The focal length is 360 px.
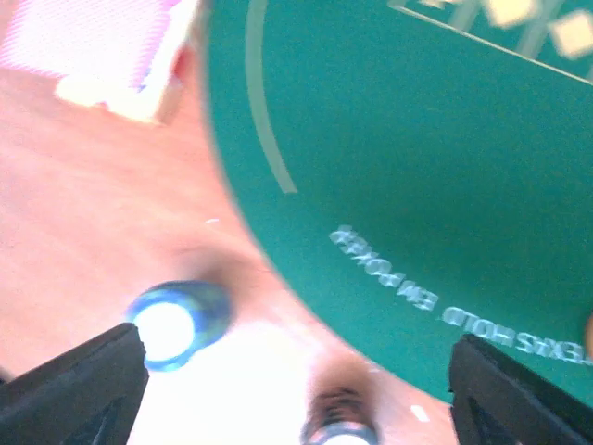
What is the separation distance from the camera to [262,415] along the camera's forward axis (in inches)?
8.63

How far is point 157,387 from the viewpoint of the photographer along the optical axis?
226 millimetres

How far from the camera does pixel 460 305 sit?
215 mm

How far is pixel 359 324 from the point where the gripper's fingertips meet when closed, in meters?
0.13

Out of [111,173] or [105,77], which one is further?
[111,173]

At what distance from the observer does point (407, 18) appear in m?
0.24

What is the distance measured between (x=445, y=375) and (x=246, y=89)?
217 millimetres

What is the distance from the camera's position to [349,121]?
0.23 meters

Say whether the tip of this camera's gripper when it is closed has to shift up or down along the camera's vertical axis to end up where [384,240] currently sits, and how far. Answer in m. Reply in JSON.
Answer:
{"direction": "up", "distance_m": 0.022}

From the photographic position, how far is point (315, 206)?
0.23 m

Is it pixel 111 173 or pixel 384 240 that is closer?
pixel 384 240

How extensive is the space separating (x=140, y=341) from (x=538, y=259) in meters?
0.22

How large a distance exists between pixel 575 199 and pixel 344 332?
0.528 feet

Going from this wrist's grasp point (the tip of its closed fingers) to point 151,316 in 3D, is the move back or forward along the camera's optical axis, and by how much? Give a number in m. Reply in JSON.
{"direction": "forward", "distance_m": 0.080}

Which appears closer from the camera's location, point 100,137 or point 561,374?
point 561,374

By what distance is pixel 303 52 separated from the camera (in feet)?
0.79

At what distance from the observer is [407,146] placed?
22.9cm

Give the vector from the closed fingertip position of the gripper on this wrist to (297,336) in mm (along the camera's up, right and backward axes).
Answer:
(-36, -1, -128)

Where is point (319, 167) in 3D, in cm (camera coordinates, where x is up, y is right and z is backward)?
(3.5, 1.4, -23.2)

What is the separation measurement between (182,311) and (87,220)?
0.387 ft

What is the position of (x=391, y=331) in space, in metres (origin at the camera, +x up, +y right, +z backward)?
(-0.066, 0.056, -0.217)

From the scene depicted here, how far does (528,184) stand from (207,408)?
0.788 feet

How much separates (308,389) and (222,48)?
0.753 ft

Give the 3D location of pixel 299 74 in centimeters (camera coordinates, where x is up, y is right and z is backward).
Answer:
(9.8, 0.2, -24.0)

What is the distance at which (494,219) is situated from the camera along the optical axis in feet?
0.72
